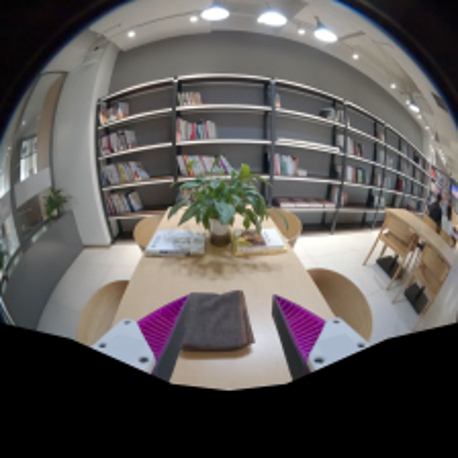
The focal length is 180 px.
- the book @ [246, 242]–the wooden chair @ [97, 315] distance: 71.4 cm.
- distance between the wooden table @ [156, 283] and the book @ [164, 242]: 23.1 cm.
